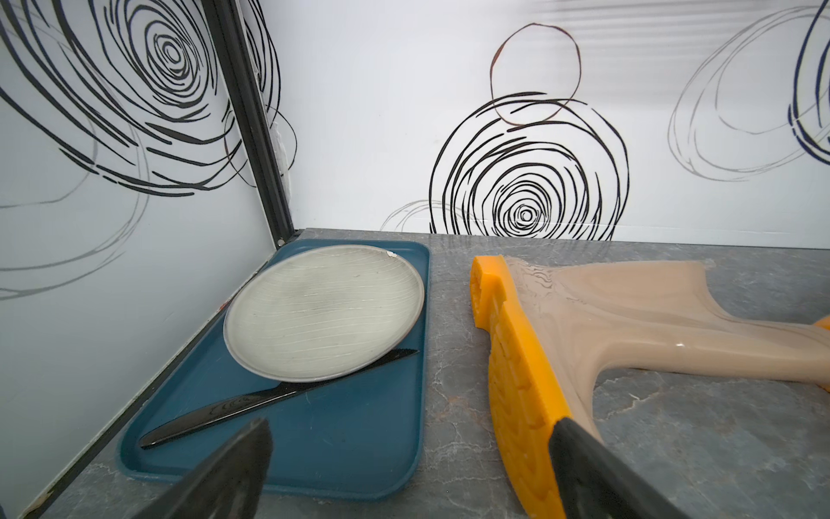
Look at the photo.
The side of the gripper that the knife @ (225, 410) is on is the left.
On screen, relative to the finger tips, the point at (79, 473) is lower.
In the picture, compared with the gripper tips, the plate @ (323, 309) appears higher.
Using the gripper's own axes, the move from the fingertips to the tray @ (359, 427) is 1.6 inches to the left, 4.7 inches down and 3.3 inches forward.
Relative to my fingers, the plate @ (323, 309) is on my left.
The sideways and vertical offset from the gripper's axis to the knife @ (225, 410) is 5.9 inches to the left and 4.5 inches down.
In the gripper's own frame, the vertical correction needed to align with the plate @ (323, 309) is 3.7 inches down.
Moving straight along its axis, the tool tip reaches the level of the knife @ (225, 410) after 3.7 inches.
